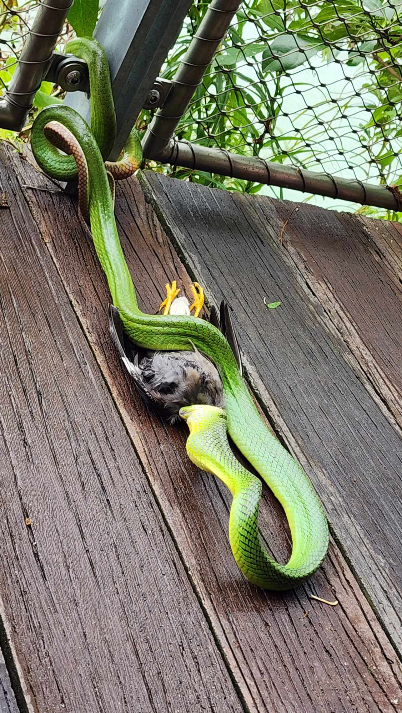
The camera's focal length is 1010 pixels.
I want to know how far the green leaf near (288,52) is from the camera.
5.3 feet.

What's the range from the camera to pixel (333,439)?
4.3 feet.

Where along the depth axis is pixel (172,475), counting from the camera?
3.9 feet.

